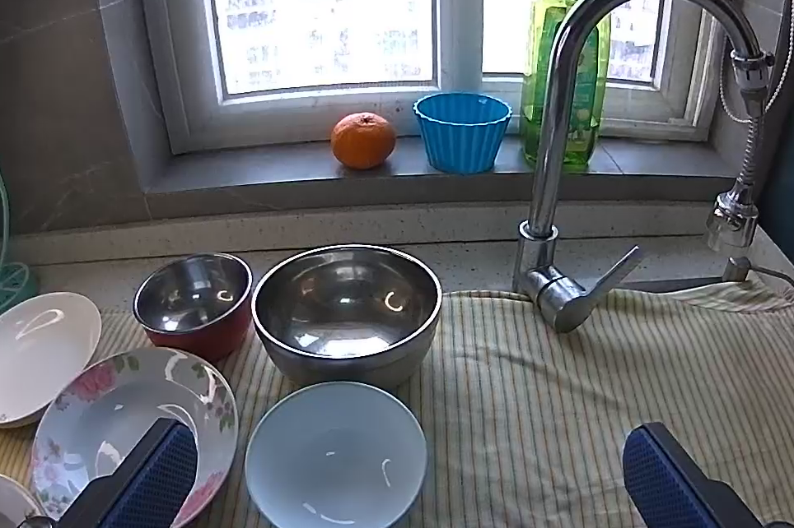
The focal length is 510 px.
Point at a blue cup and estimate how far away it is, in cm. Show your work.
Location: (461, 132)
Endpoints: (420, 133), (505, 133)
Size in pixels = 505 - 420 = 85 px
True size ≈ 9.4 cm
Depth = focal length × true size / size in pixels = 510 × 9.4 / 85 = 56.4 cm
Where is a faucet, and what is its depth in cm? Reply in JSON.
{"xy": [548, 165], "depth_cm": 39.9}
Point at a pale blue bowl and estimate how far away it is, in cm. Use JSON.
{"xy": [336, 463], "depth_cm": 31.1}
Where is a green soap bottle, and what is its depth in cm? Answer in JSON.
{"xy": [588, 95], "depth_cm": 52.3}
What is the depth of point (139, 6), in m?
0.50
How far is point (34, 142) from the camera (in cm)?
49.5
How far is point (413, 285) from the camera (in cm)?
40.9
